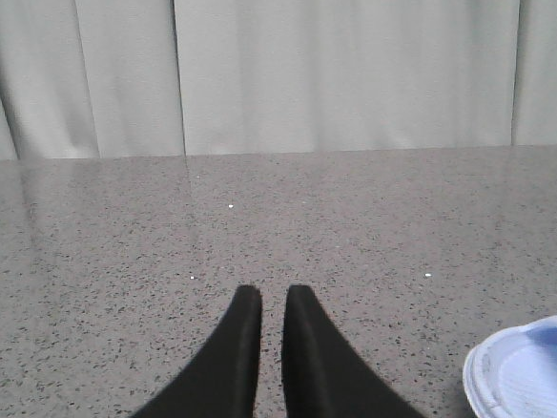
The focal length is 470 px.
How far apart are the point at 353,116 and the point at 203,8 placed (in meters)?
0.232

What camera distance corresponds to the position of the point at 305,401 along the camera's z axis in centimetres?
8.0

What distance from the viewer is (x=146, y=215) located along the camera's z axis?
1.478 feet

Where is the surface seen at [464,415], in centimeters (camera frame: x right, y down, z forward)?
(8.3, 9.2, 21.8)

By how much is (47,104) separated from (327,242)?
44.0cm

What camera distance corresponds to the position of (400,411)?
0.069m

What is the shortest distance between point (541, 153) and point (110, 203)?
0.508 metres

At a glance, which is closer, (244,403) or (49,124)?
(244,403)

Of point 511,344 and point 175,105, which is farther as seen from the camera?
point 175,105

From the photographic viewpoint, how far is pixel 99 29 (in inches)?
22.12

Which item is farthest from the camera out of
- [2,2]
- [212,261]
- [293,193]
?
[2,2]

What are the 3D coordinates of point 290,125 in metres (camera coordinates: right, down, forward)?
(0.016, -0.111, 0.618)

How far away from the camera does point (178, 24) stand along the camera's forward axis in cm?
55.9

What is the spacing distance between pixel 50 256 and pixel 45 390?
0.529ft

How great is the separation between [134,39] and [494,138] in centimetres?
47.7

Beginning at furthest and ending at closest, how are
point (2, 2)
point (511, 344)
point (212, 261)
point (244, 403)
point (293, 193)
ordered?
1. point (2, 2)
2. point (293, 193)
3. point (212, 261)
4. point (511, 344)
5. point (244, 403)

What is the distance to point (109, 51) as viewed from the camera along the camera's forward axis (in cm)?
57.3

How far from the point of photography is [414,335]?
0.886 feet

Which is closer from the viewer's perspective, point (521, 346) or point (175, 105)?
point (521, 346)

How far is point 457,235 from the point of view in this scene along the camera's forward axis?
15.18 inches

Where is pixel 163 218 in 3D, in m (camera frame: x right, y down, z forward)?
(-0.108, 0.008, 0.441)

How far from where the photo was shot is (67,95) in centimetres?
59.9

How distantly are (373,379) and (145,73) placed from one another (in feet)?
1.887
